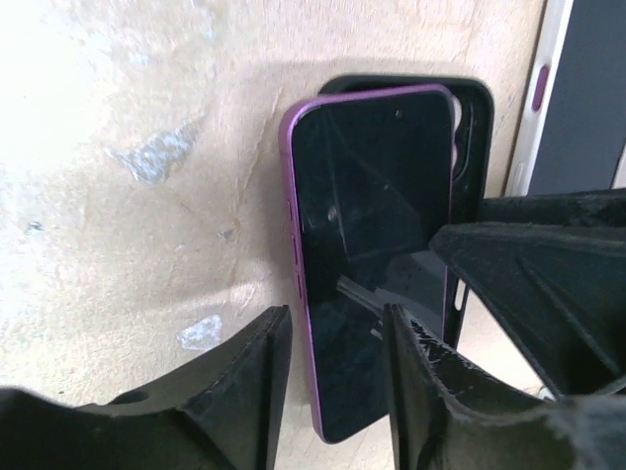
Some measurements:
How far to go forward till I'm level with the phone case at 473,139?
=> 71 millimeters
sideways offset the phone case at 473,139 vs gripper
=> Right 55 millimeters
